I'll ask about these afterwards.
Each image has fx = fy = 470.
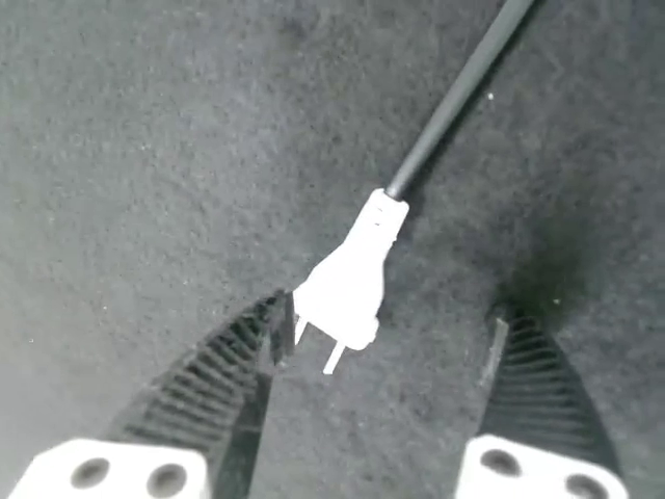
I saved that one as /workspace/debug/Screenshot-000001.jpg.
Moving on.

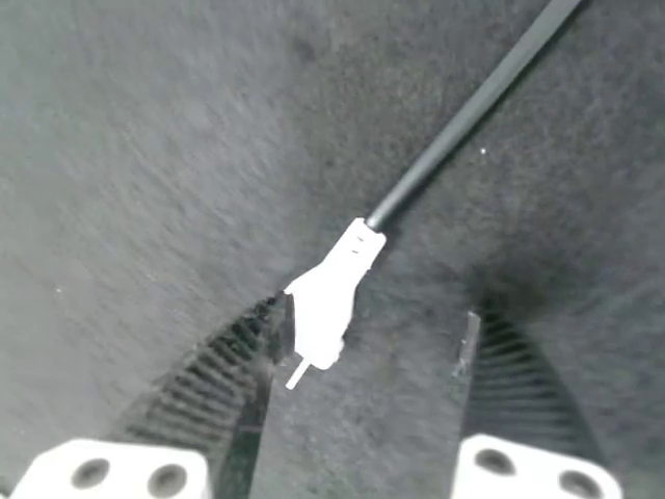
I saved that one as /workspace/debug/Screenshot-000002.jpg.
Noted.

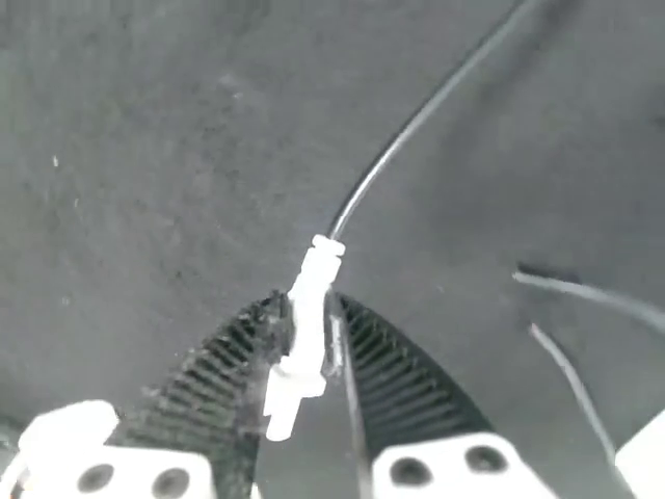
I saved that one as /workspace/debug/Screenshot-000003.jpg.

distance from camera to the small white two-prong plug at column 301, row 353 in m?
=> 0.126
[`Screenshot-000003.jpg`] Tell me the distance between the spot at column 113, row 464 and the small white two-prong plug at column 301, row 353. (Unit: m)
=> 0.057
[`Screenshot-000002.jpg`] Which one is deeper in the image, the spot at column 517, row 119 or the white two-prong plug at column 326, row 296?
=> white two-prong plug at column 326, row 296
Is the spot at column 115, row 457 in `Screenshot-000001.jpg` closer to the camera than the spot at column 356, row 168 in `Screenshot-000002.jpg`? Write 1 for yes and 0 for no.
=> 1
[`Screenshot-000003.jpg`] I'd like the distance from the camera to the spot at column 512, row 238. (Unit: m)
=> 0.181
